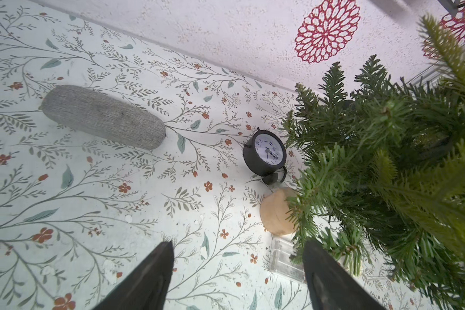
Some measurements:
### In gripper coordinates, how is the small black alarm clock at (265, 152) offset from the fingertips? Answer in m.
Right: 0.045 m, then down: 0.079 m, then forward: 0.253 m.

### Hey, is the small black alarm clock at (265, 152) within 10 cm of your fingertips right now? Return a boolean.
False

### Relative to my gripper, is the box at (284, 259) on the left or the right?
Right.

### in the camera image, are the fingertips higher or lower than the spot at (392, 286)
Higher.

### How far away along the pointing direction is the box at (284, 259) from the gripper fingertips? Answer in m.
Roughly 0.135 m.

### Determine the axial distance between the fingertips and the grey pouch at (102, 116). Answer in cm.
Roughly 19.0 cm.

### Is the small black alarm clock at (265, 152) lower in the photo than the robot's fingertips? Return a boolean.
False.

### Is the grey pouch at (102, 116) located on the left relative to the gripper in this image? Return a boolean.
True

